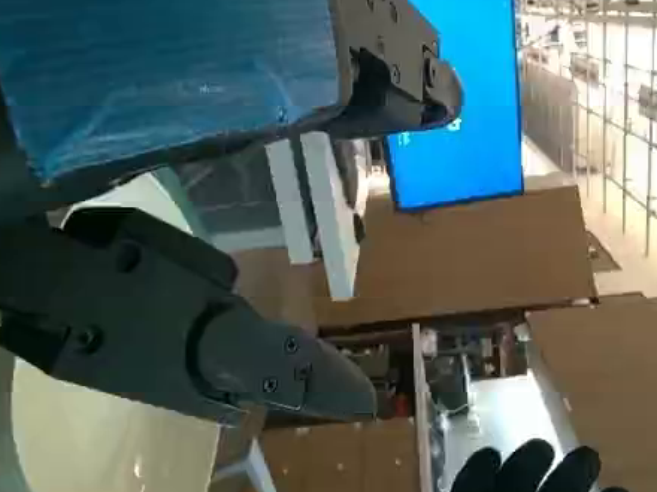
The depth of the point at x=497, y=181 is 1.53 m.
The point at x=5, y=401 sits 0.26 m from the camera.
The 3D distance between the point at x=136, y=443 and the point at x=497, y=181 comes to 1.29 m.
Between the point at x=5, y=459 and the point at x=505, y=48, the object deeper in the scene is the point at x=505, y=48.
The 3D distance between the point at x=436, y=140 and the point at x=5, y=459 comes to 1.35 m.
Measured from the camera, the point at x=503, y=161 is 1.50 m away.
